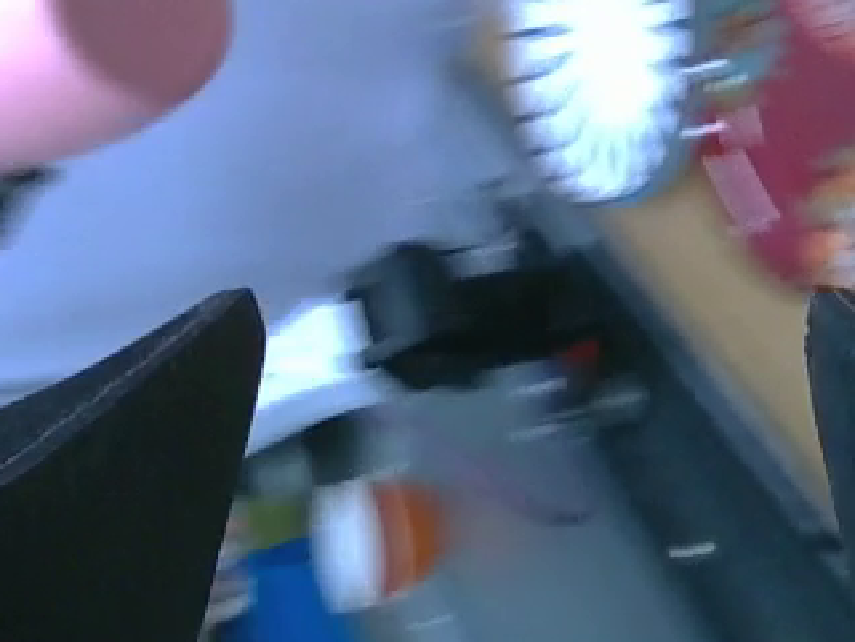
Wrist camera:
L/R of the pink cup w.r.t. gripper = left
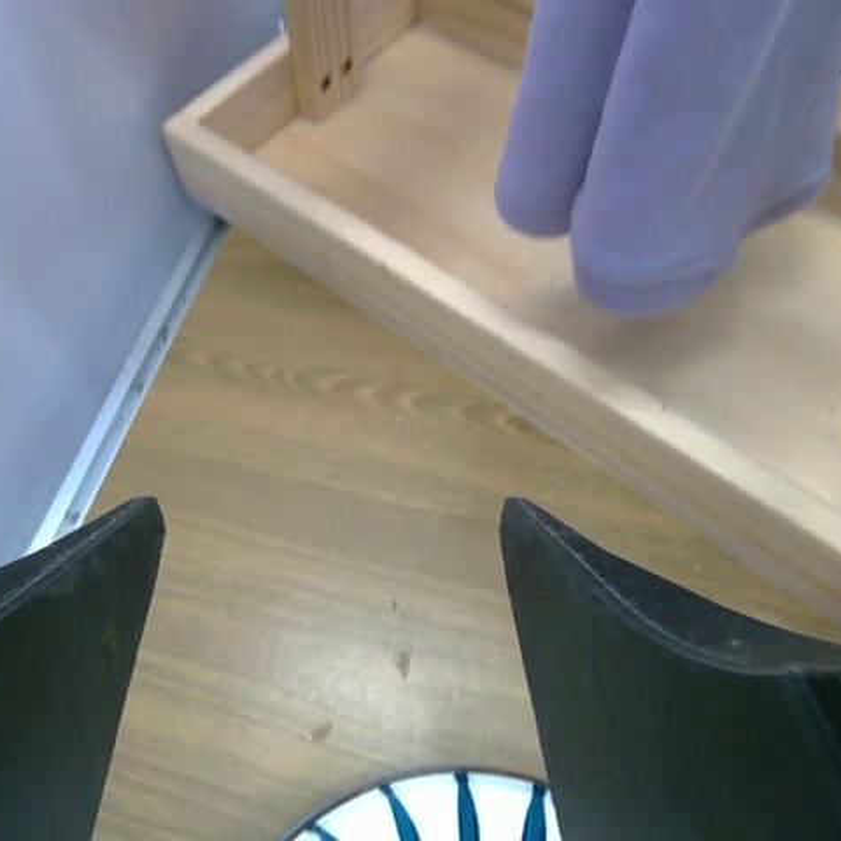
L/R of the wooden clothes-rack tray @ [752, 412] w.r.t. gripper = right
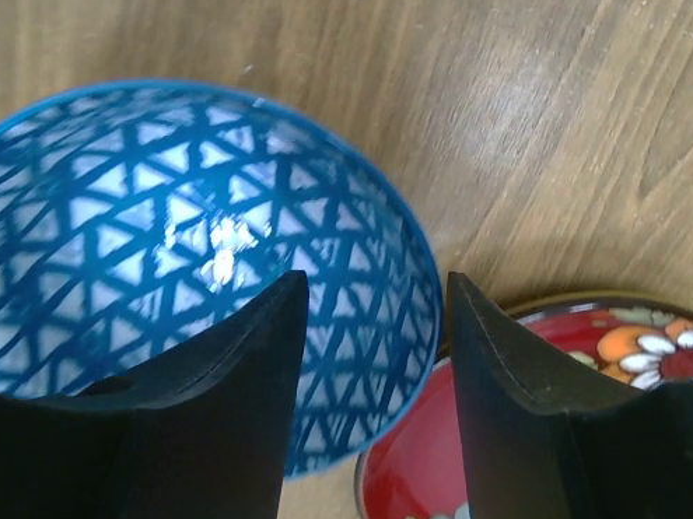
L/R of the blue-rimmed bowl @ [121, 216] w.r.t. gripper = left
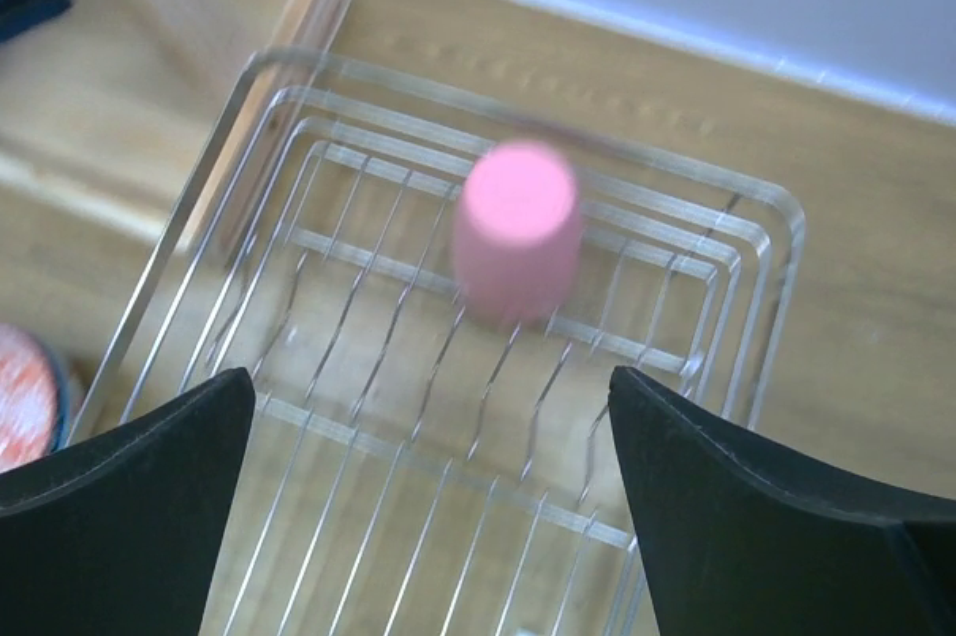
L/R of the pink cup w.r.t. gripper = right
